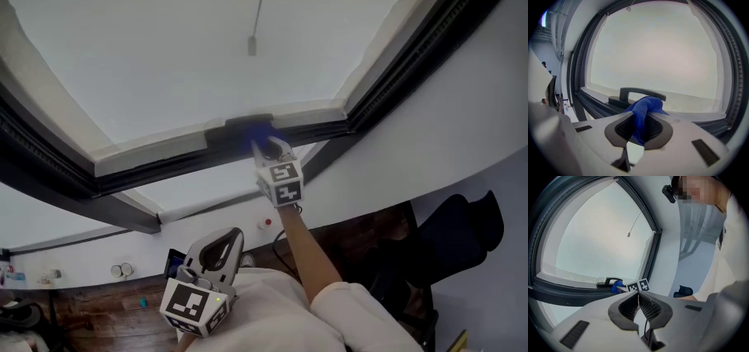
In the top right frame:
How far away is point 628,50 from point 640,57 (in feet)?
0.187

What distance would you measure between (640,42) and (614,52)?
0.372 ft

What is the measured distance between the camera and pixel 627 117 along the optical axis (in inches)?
2.86

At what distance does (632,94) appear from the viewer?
0.169 metres

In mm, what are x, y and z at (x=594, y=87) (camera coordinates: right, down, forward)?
(-256, 4, 247)

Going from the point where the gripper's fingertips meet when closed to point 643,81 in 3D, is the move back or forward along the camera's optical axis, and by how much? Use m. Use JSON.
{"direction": "forward", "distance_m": 0.049}

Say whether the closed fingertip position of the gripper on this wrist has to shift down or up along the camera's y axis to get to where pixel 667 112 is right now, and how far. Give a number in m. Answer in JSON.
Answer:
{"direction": "down", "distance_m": 0.023}

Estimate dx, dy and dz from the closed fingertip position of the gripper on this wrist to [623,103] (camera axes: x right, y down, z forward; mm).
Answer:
(-37, -5, 32)

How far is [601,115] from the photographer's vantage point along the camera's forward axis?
0.121 metres

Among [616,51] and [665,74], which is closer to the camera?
[665,74]

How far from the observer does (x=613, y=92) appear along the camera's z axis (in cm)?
19.9

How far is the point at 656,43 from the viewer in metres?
0.131

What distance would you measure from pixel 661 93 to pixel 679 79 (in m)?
0.065

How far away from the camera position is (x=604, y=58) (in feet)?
0.673

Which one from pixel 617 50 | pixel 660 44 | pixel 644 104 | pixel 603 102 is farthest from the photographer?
pixel 617 50

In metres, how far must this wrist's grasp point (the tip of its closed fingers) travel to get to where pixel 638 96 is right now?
0.061

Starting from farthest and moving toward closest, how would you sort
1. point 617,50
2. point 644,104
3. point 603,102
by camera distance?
point 617,50
point 603,102
point 644,104

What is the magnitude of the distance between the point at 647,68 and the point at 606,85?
0.619 ft

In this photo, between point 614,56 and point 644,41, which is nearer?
point 644,41

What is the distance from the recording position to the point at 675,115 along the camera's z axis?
11.8cm

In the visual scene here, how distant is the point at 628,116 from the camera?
0.257 feet

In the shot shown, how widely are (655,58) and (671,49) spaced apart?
0.192 feet

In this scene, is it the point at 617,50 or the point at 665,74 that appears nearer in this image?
the point at 665,74

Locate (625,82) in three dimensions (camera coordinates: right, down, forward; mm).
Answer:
(-49, -13, 177)

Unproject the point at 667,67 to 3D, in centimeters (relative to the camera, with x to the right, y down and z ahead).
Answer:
(7.7, -5.3, 13.1)

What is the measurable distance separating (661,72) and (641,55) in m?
0.083

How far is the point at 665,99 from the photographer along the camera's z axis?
10.8cm
